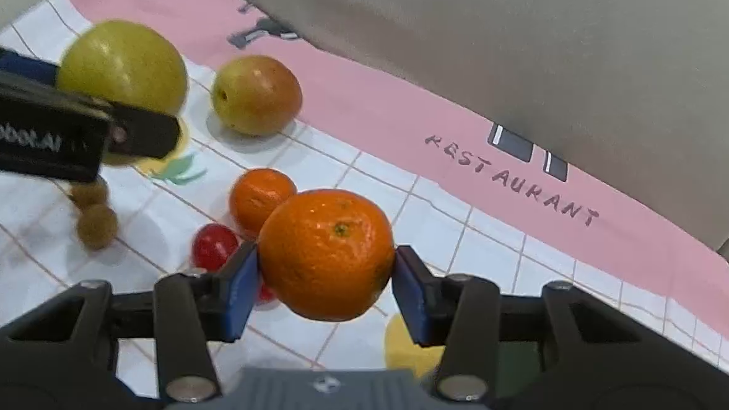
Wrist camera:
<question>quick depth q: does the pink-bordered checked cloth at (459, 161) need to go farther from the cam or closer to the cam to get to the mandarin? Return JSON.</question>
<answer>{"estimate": "closer"}</answer>
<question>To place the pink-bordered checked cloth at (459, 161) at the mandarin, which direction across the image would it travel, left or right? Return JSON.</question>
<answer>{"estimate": "left"}</answer>
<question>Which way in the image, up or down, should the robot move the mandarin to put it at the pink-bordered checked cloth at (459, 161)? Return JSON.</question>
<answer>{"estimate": "up"}</answer>
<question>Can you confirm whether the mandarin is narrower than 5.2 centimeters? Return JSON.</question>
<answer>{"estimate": true}</answer>
